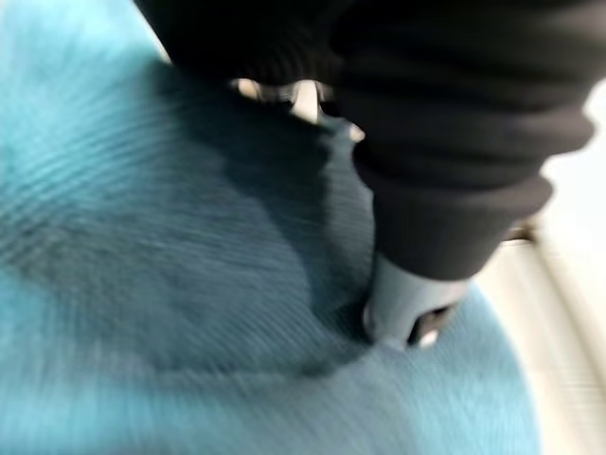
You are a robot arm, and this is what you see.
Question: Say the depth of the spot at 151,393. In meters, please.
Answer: 0.074 m.

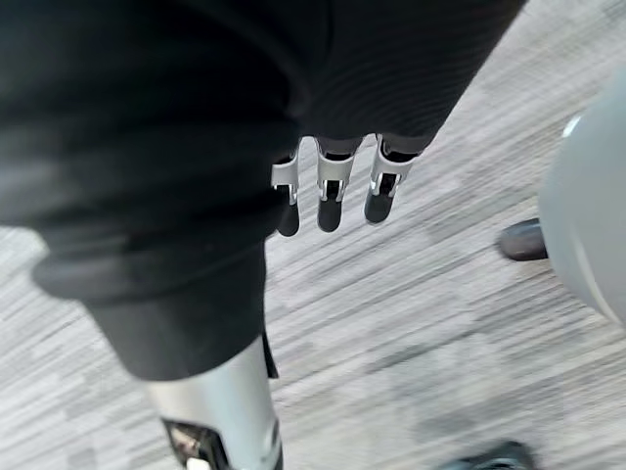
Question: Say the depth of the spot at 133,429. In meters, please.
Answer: 0.755 m.

